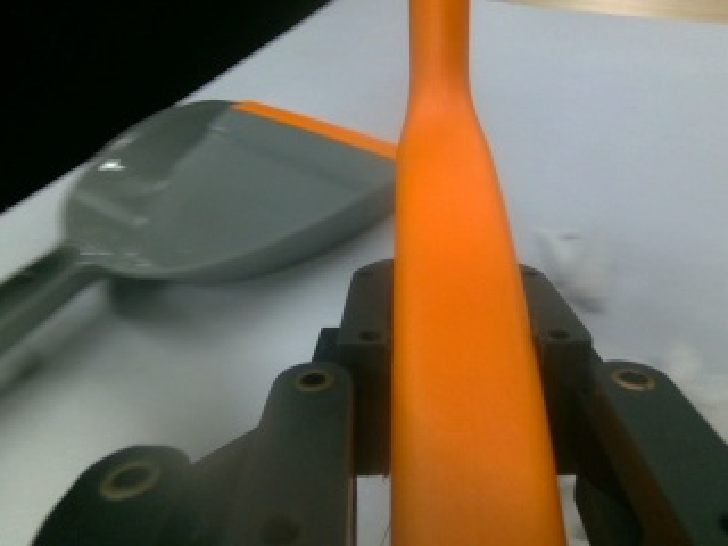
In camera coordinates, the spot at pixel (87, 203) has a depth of 26.2 centimetres.
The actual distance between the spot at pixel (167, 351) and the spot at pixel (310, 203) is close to 9.8 centimetres.
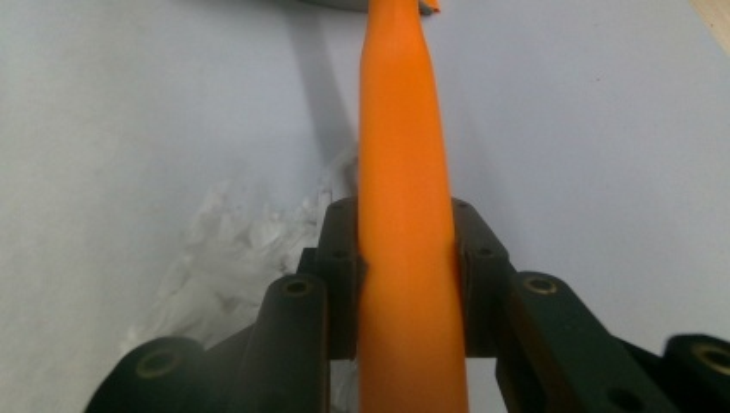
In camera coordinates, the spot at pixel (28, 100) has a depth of 16.6 centimetres.
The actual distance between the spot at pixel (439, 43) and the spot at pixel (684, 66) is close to 14.7 centimetres.
